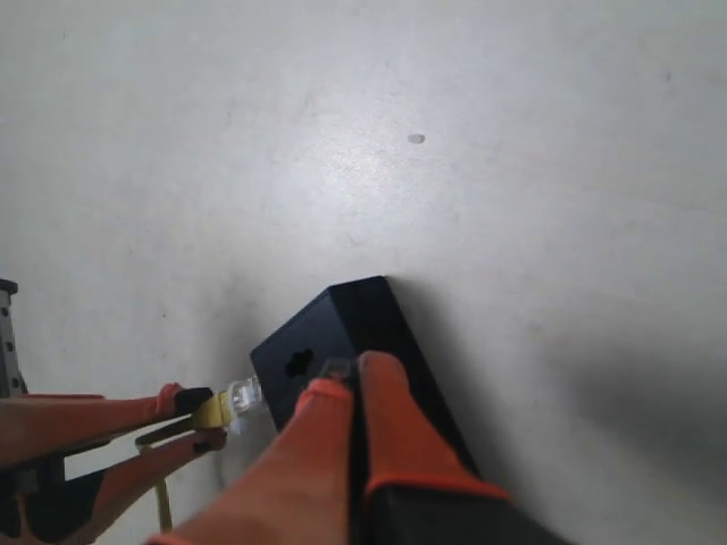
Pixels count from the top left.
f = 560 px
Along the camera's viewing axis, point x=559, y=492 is 137 mm out.
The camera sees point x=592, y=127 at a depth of 121 mm.
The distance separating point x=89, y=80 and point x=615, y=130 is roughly 307 mm.
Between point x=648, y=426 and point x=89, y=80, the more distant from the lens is point x=89, y=80.
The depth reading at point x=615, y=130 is 118 mm.
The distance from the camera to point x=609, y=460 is 127 mm.
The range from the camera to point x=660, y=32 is 109 mm.
